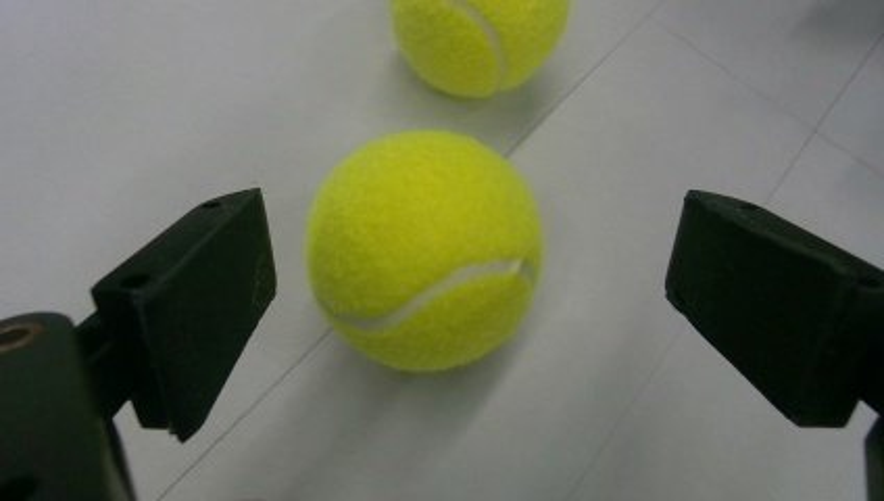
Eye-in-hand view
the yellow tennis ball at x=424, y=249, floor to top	2.5in
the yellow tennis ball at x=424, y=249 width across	2.3in
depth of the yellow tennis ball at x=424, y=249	3.9in
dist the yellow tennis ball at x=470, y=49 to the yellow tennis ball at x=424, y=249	3.3in
